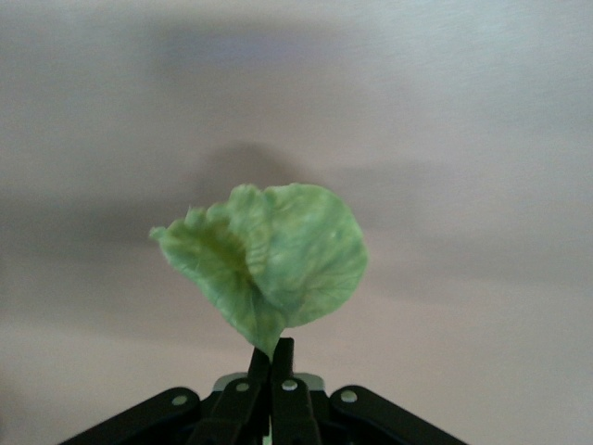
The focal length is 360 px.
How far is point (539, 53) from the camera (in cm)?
18.3
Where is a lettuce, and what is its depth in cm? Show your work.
Location: (274, 255)
Edges: (207, 297), (338, 197)
Apparent span = sqrt((338 - 207)^2 + (297 - 197)^2) = 165 px
True span ≈ 7.0 cm
Depth = focal length * true span / apparent span = 360 * 7.0 / 165 = 15.3 cm
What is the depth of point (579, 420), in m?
0.312
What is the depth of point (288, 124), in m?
0.212
